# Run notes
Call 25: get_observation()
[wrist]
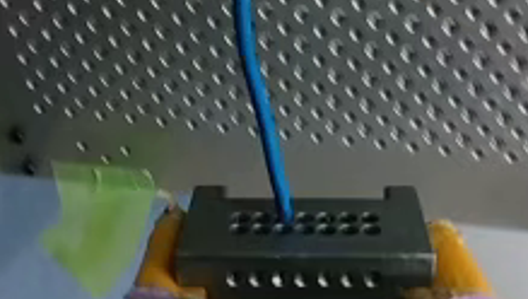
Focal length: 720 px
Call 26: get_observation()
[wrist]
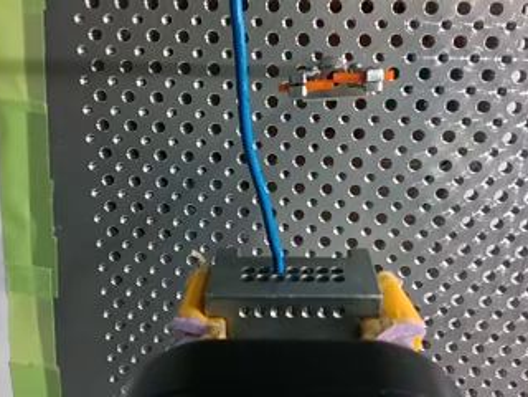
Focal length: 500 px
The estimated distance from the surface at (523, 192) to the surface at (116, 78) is 29 centimeters.
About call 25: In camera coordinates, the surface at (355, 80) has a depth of 41 centimeters.
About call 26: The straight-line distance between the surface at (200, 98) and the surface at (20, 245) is 19 centimeters.
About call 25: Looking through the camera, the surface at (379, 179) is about 47 centimeters away.
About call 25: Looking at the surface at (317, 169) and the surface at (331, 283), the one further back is the surface at (317, 169).
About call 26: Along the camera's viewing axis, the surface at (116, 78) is 35 centimeters out.
